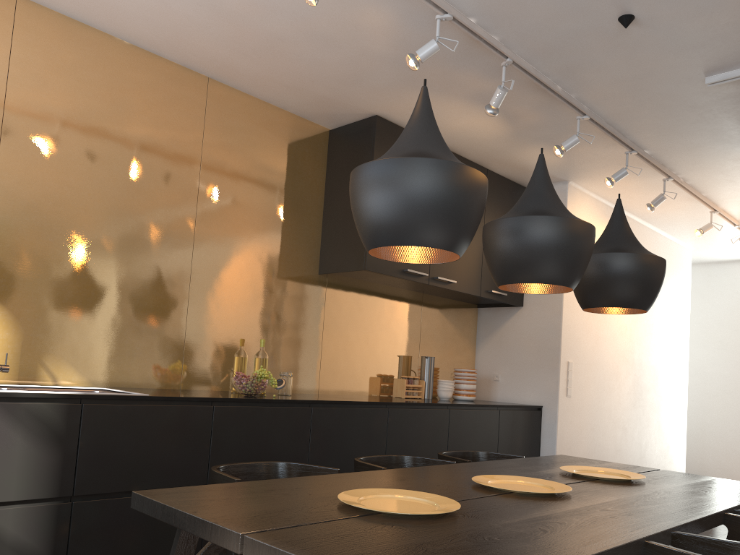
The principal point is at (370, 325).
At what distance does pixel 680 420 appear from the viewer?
726 centimetres

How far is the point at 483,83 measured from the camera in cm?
373

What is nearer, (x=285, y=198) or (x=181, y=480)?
(x=181, y=480)

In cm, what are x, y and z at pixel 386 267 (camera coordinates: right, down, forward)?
(11, -40, 432)

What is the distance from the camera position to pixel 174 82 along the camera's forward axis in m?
3.74

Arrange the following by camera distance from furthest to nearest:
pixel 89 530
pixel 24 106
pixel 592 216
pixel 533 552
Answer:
pixel 592 216 > pixel 24 106 > pixel 89 530 > pixel 533 552

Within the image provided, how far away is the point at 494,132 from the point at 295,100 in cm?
139

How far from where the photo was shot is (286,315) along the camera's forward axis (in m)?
4.31

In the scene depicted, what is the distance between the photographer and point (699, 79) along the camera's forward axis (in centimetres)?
351

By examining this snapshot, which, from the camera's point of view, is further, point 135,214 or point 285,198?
point 285,198

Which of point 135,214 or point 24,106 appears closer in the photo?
point 24,106

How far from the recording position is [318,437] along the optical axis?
358cm

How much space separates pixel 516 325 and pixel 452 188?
13.3ft

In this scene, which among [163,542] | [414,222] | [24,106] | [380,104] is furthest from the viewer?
[380,104]

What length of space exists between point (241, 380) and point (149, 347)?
0.60 metres

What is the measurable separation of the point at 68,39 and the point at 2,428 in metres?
2.07

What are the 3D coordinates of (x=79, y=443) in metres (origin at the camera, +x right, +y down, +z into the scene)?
(-1.20, 0.49, 2.65)

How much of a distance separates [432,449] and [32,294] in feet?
8.48

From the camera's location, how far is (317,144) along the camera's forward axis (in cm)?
452

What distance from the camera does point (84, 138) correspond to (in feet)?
11.0

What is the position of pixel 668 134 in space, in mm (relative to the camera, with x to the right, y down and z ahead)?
(1995, -1282, 4278)

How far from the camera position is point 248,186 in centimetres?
410

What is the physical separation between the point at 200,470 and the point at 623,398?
177 inches
